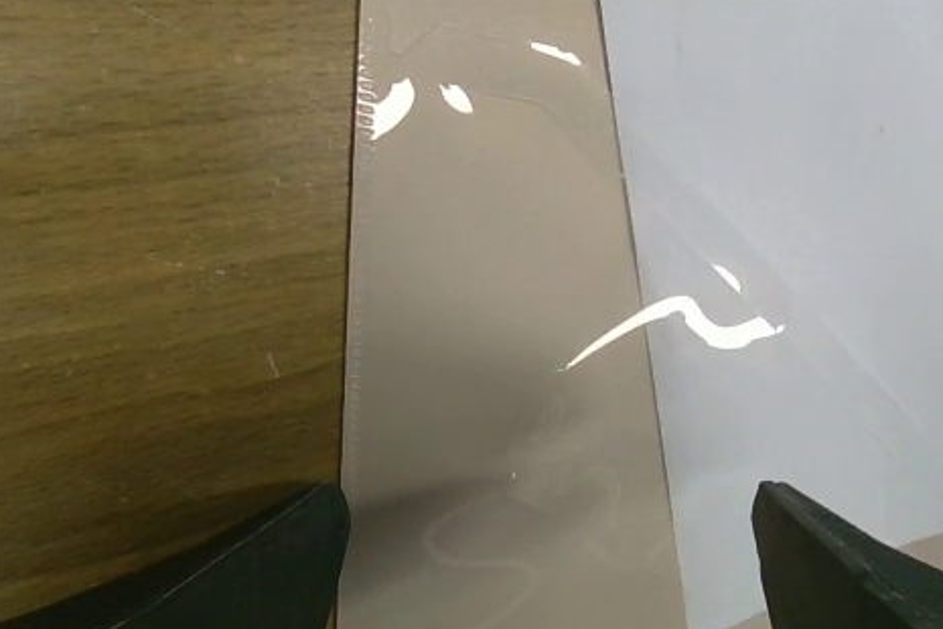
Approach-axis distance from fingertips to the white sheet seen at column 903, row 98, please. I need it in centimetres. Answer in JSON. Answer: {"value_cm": 11.5}
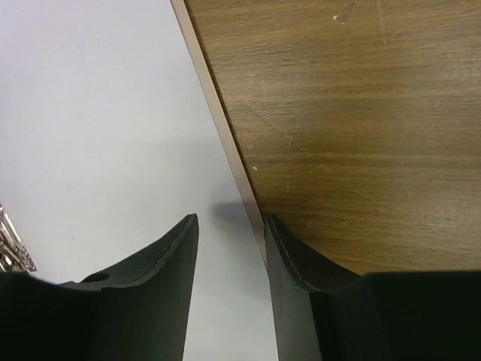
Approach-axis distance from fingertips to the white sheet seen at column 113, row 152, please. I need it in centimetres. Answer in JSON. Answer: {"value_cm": 4.6}
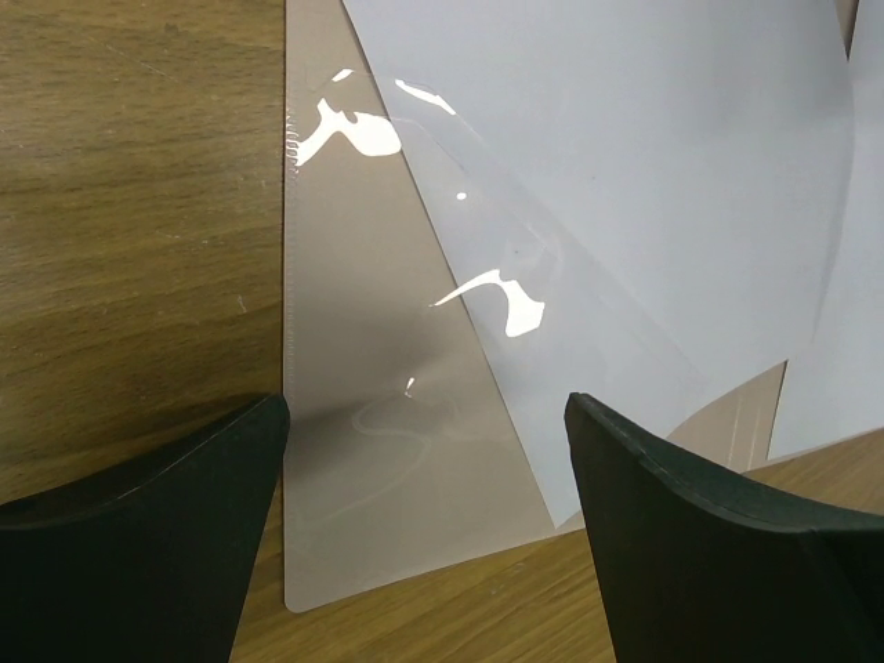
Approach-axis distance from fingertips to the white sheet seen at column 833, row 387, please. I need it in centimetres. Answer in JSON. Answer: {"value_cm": 10.9}
